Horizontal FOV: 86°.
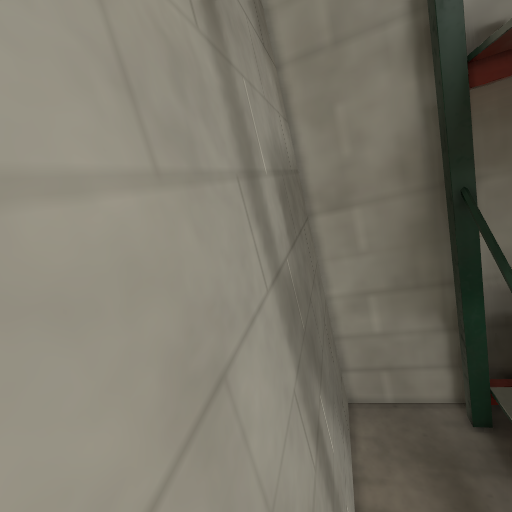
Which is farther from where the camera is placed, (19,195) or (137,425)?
(137,425)

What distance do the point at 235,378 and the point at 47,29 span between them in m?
0.317

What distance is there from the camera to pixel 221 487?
24.0 centimetres

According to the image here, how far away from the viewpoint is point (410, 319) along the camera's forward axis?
121.4 centimetres

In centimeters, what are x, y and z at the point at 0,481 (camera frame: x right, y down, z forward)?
(-9.8, 8.7, 10.5)

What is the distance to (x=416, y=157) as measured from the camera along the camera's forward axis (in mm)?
1030

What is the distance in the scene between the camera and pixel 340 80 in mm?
1022

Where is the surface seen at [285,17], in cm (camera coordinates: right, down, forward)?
(10.9, -88.3, 101.0)

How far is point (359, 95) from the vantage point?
102.0 cm

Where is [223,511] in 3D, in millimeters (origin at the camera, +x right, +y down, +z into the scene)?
(-28, 222, 237)

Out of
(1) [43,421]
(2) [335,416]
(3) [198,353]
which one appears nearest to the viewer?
(1) [43,421]

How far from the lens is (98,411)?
14.7 centimetres

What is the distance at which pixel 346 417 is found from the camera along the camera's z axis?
4.076ft

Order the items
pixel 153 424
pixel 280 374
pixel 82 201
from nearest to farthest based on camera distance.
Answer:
pixel 82 201 → pixel 153 424 → pixel 280 374

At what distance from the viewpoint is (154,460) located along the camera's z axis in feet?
0.579

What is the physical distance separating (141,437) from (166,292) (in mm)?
96

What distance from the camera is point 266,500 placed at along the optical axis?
0.320m

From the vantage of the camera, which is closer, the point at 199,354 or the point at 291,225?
the point at 199,354

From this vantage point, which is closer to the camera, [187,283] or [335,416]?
[187,283]

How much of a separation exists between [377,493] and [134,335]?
1.287m

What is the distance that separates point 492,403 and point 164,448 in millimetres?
1460

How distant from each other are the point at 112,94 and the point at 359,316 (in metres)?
1.288

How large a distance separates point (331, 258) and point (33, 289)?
118.6 centimetres
